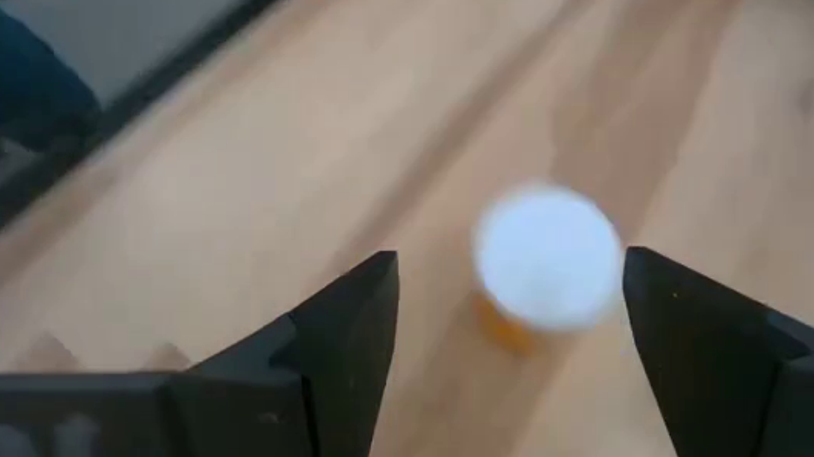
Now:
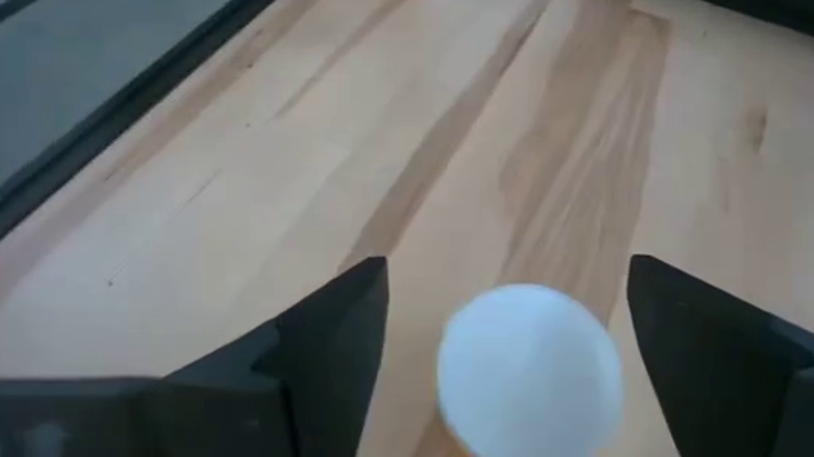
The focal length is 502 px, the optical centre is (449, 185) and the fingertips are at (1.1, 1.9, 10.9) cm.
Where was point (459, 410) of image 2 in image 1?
[489, 279]
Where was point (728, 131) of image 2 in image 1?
[781, 96]
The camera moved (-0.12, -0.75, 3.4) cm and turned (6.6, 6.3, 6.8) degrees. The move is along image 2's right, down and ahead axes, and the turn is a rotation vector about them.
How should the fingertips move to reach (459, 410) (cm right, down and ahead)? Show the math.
In image 1: (489, 279)
Lens distortion: small
Without the rotation = (489, 279) rotated by (-6.6, -6.3, -6.8) degrees = (449, 338)
Parallax in y = 338 - 410 = -72 px
Pixels from centre = 338 - 185 = 153 px
Depth = (focal length * move down - pixels from centre * move ahead) / parallax = (502 * (-0.75) - 153 * 3.4) / (-72) = (-376.5 - 520.2) / (-72) = -896.7 / (-72) = 12.5 cm
Right of the camera = (x - centre x) * depth / focal length = (459 - 449) * 12.5 / 502 = 0.2 cm
Down from the camera = (y - centre y) * depth / focal length = (410 - 185) * 12.5 / 502 = 5.6 cm
Offset = (right, down, depth) - fingertips = (0.2, 5.6, 12.5) - (1.1, 1.9, 10.9) = (-0.9, 3.7, 1.6) cm
Between the fingers? no
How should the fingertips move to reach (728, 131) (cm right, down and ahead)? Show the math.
In image 1: (781, 96)
Lens distortion: small
Without the rotation = (781, 96) rotated by (-6.6, -6.3, -6.8) degrees = (694, 126)
Parallax in x = 694 - 728 = -34 px
Pixels from centre = 694 - 449 = 245 px
Depth = (focal length * move right - pixels from centre * move ahead) / parallax = (502 * (-0.12) - 245 * 3.4) / (-34) = (-60.24 - 833) / (-34) = -893.24 / (-34) = 26.3 cm
Right of the camera ≈ 14.8 cm
Down from the camera ≈ -2.9 cm
Offset = (right, down, depth) - fingertips = (14.8, -2.9, 26.3) - (1.1, 1.9, 10.9) = (13.7, -4.8, 15.4) cm
Between the fingers? no
